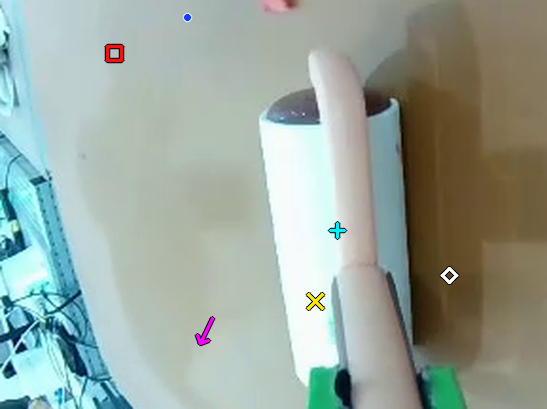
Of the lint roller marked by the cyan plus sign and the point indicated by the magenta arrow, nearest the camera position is the lint roller marked by the cyan plus sign.
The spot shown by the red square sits 0.48 m from the camera.
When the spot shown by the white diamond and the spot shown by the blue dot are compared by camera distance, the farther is the spot shown by the blue dot.
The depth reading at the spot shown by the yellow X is 0.21 m.
